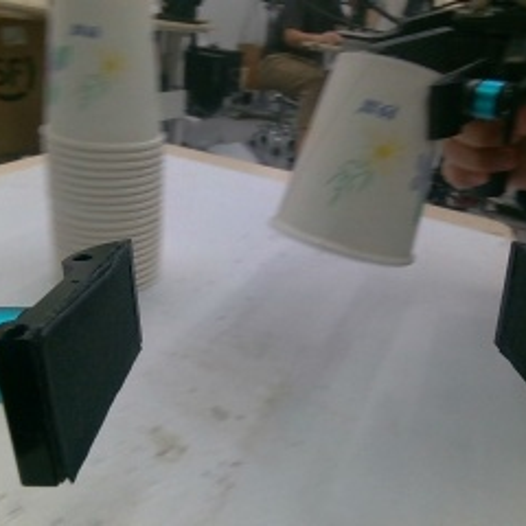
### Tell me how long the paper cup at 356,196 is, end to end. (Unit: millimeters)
82 mm.

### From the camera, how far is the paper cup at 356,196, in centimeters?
20.4 cm.

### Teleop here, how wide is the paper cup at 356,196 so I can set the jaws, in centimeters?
5.5 cm.

